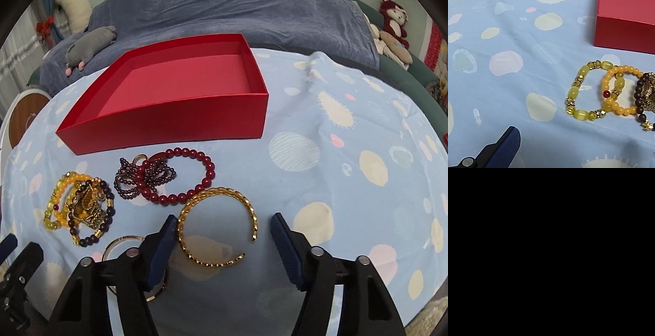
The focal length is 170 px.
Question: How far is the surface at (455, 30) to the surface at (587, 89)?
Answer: Approximately 0.277 metres.

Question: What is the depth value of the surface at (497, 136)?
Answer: Approximately 0.156 metres.

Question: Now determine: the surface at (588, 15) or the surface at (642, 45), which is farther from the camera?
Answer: The surface at (588, 15).

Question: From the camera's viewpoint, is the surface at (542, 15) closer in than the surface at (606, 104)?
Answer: No.

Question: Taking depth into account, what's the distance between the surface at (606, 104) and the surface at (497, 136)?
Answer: Approximately 0.115 metres.

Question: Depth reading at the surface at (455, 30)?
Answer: Approximately 0.279 metres.

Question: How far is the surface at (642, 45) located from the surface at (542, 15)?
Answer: Approximately 0.172 metres.

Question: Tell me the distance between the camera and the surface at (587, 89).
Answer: Approximately 0.176 metres.

